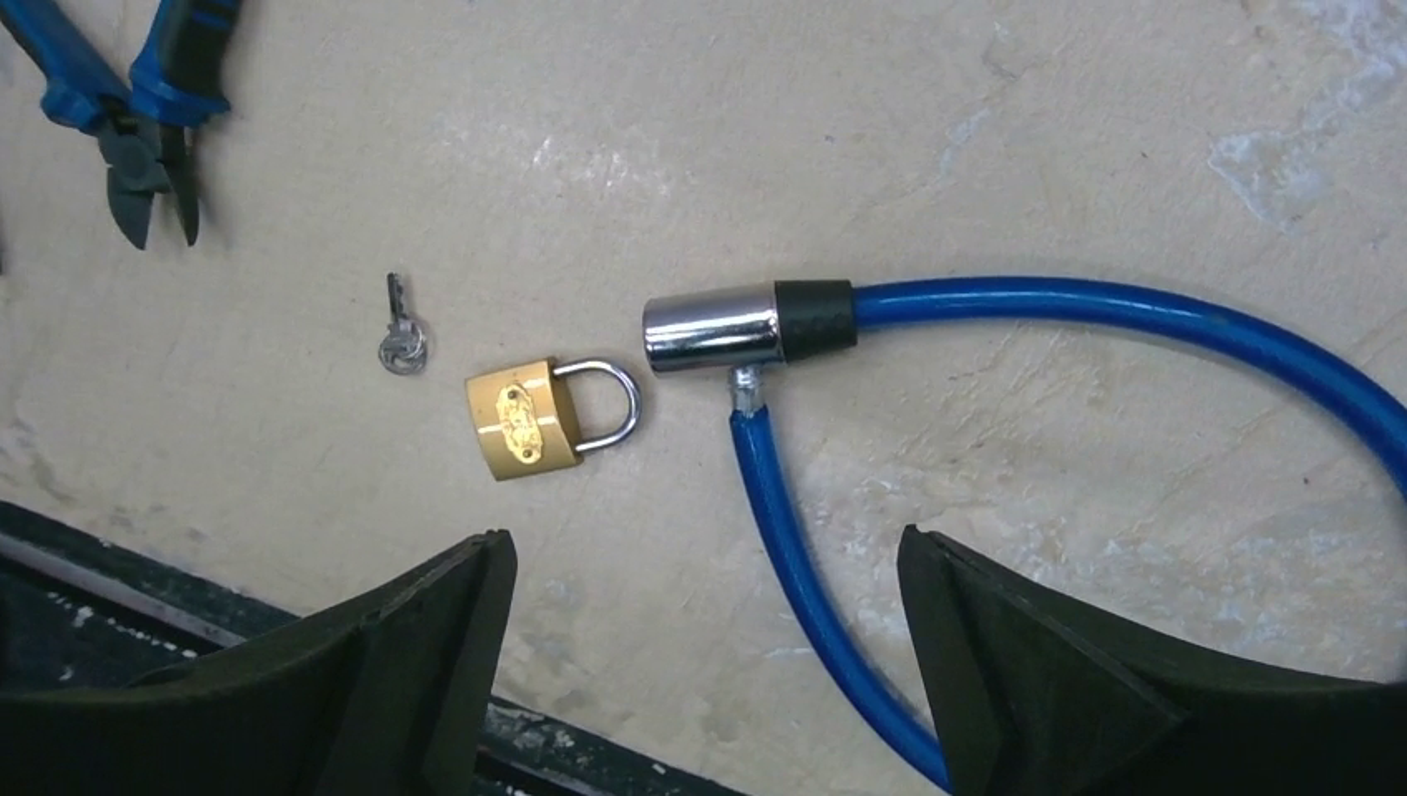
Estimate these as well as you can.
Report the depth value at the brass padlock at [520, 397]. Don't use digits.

twenty-three centimetres

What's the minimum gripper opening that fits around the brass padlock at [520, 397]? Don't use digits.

three centimetres

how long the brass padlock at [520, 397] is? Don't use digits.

six centimetres

